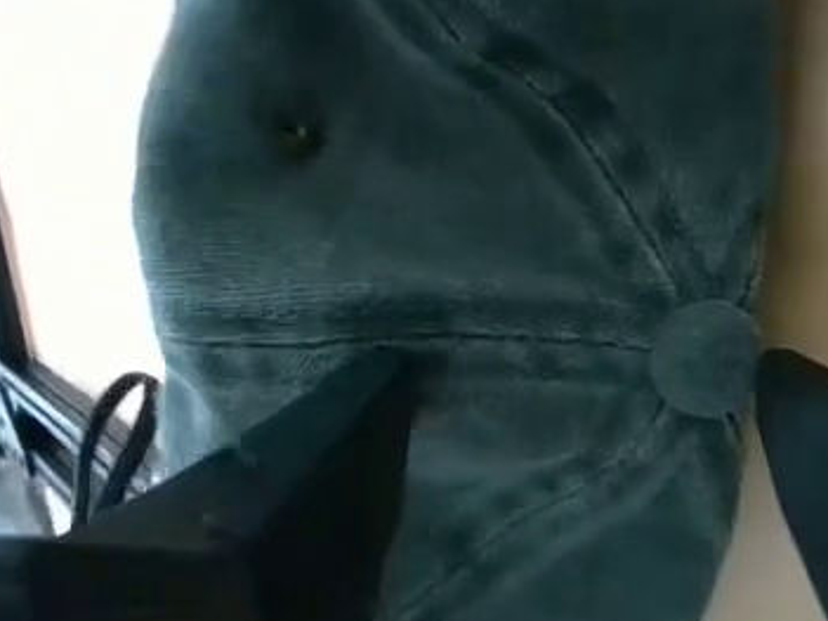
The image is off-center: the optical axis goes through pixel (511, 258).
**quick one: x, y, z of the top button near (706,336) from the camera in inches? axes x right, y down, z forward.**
[1.1, 0.5, 4.4]

